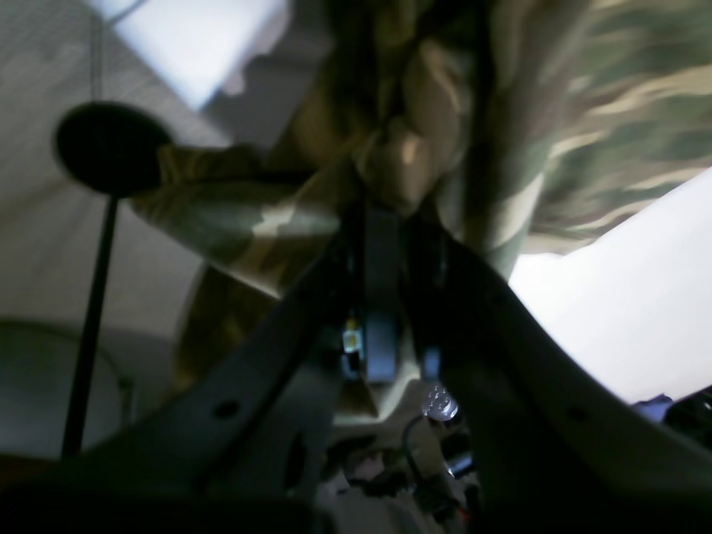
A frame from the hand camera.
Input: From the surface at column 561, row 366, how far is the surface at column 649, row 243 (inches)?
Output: approx. 14 in
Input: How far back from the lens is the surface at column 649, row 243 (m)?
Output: approx. 0.33 m
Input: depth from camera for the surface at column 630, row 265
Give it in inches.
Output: approx. 14 in
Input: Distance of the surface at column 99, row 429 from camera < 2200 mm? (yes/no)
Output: yes
